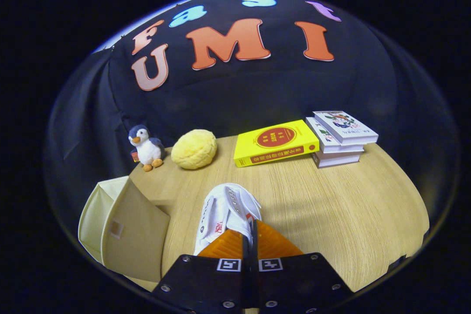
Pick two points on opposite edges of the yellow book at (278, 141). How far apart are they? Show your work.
Real span ≈ 27.1 cm
Opposite edges: (234, 151), (315, 134)
Span in the image = √((315 - 234)² + (151 - 134)²) = 83 px
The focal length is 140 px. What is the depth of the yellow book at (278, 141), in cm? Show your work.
Depth = focal length × real span / span in the image = 140 × 27.1 / 83 = 45.7 cm
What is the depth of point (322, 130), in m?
0.445
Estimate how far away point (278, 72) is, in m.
0.479
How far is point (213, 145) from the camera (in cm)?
47.4
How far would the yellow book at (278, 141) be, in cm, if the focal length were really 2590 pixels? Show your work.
Depth = focal length × real span / span in the image = 2590 × 27.1 / 83 = 845.7 cm
